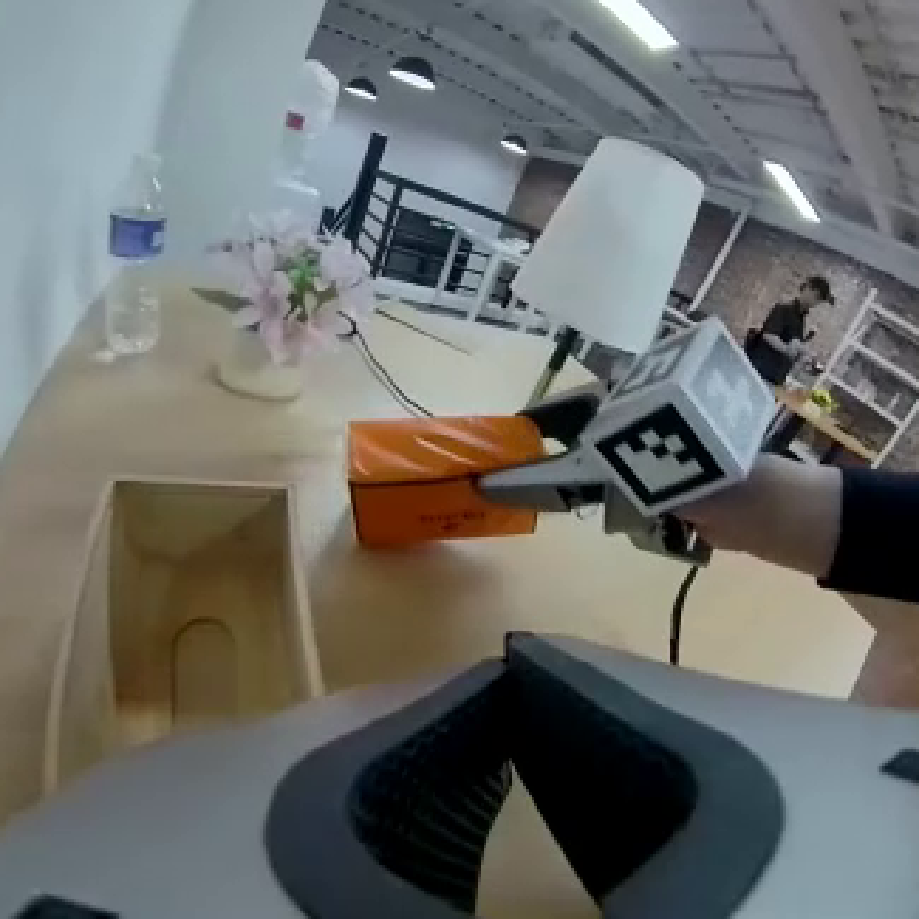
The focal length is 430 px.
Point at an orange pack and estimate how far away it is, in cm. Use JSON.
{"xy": [411, 473], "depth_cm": 29.3}
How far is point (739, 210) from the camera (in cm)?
461.8
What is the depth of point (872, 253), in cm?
358.0
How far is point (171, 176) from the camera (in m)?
0.666
